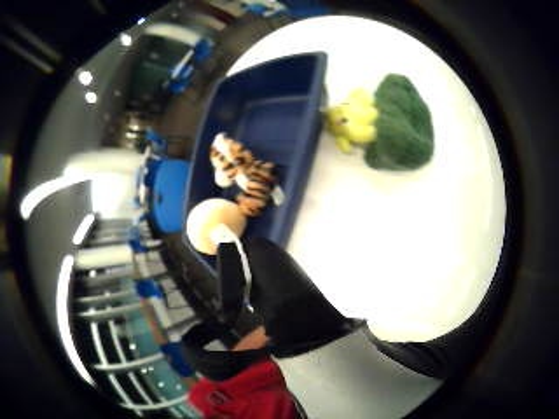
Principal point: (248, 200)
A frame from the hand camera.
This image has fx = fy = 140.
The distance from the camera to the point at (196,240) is 0.24 m.
